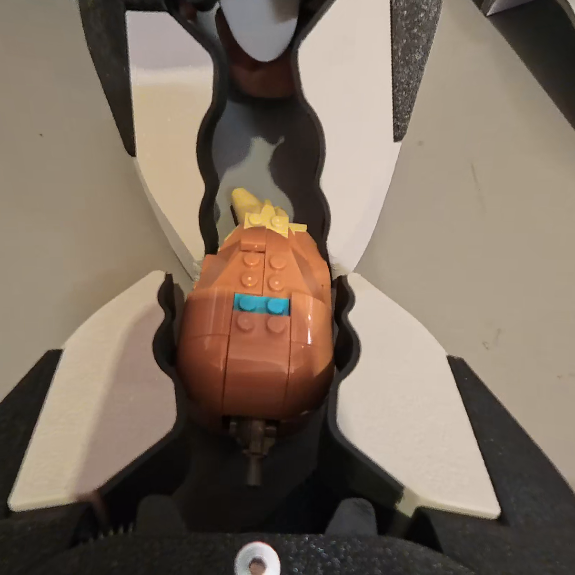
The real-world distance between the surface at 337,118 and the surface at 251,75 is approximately 0.058 m.
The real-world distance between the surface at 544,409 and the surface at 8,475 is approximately 0.169 m.
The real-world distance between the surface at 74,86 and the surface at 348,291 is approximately 0.186 m.
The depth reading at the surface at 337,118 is 0.121 m.
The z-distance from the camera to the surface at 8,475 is 0.059 m.
